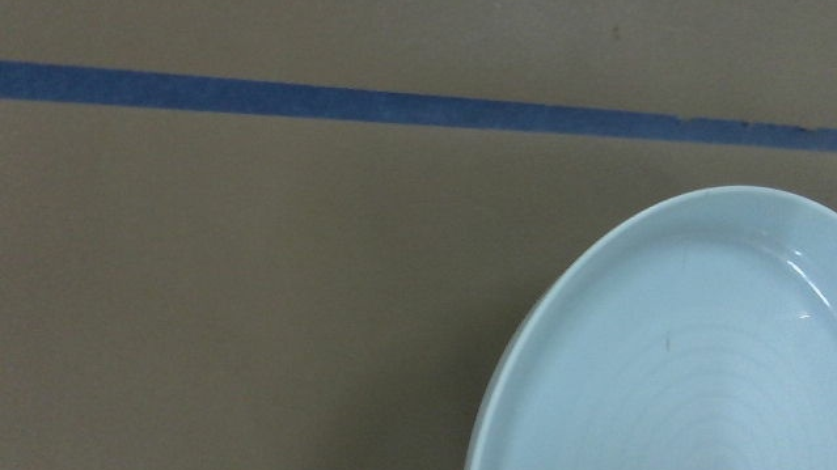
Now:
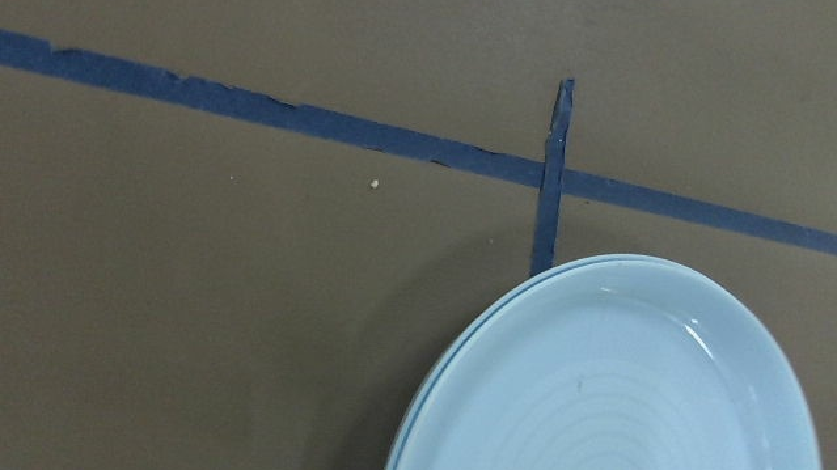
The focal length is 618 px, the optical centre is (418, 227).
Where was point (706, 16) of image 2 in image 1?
out of view
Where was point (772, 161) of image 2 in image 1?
out of view
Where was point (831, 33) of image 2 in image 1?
out of view
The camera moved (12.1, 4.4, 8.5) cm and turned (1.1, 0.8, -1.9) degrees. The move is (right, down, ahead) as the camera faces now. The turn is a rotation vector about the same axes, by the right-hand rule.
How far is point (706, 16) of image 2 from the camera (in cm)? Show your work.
Match in image 1: out of view, so can't triangulate
Estimated depth ≈ 27.6 cm
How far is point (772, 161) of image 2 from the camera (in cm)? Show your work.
Match in image 1: out of view, so can't triangulate
Estimated depth ≈ 28.7 cm
